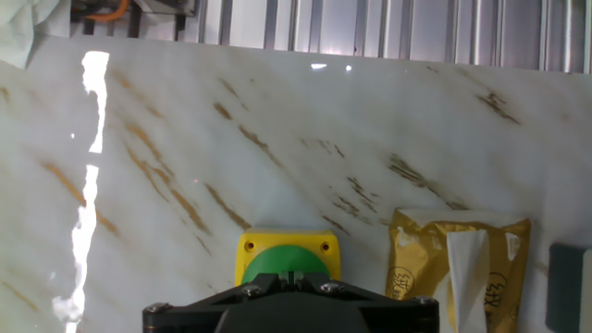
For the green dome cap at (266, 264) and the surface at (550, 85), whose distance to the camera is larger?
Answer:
the surface at (550, 85)
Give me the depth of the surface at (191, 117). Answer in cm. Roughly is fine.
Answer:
approx. 36 cm
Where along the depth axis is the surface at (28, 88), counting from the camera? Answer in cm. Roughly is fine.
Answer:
approx. 37 cm
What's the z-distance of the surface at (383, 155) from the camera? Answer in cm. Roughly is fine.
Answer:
approx. 36 cm
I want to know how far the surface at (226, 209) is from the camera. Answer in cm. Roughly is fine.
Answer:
approx. 36 cm
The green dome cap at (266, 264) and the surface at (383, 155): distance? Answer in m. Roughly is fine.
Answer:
approx. 0.16 m
